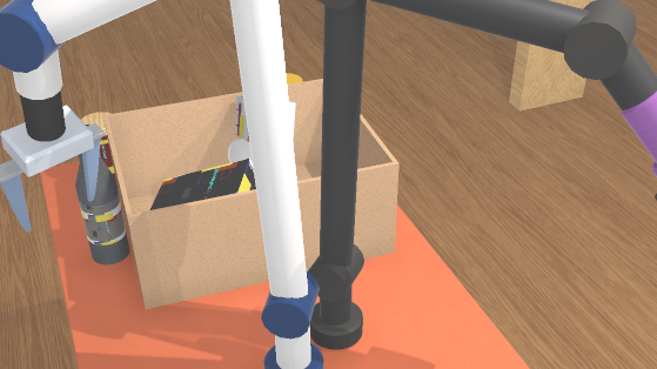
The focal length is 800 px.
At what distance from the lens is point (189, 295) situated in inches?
47.04

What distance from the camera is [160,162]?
1395mm

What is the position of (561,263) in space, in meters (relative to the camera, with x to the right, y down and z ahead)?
(0.675, 0.230, 2.321)

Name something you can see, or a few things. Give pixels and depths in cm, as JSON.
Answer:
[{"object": "bottle", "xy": [102, 216], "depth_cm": 121.5}]

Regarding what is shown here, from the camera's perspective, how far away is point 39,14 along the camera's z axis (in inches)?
29.47

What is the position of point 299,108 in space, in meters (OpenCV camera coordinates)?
(-0.053, -0.135, 1.430)

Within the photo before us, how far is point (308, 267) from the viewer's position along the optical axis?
4.078 feet

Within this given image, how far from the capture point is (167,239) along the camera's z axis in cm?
112.6

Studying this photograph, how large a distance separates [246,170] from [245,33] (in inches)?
19.19

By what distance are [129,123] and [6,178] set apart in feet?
1.585

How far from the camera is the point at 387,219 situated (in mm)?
1243

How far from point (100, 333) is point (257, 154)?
456 mm

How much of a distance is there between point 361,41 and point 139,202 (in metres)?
0.674

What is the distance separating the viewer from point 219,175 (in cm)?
125.7

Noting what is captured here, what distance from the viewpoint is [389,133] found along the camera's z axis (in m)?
2.938
